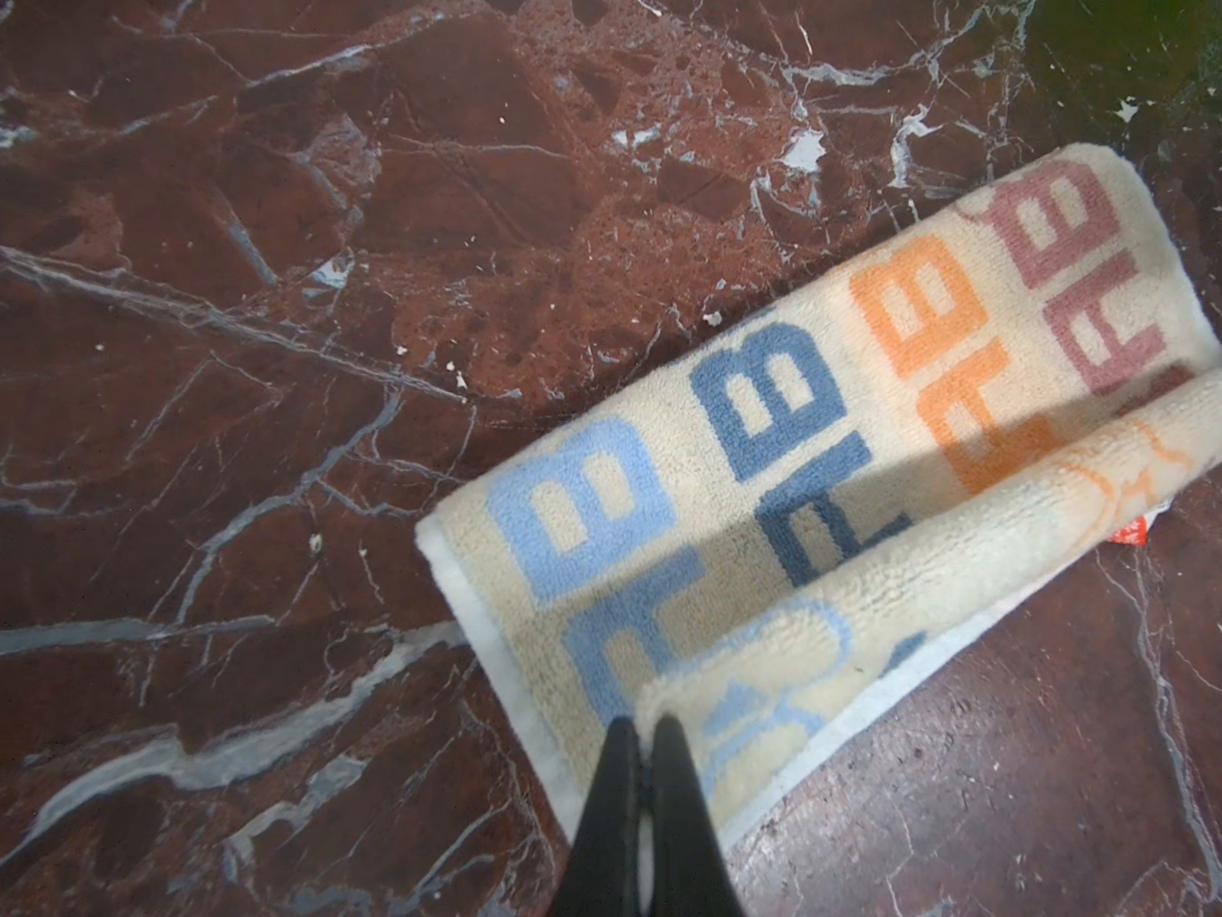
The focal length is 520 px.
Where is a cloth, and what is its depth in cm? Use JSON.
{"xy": [733, 558], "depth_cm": 14.3}
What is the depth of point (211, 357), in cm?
15.3
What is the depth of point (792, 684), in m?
0.111
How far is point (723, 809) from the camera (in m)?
0.107
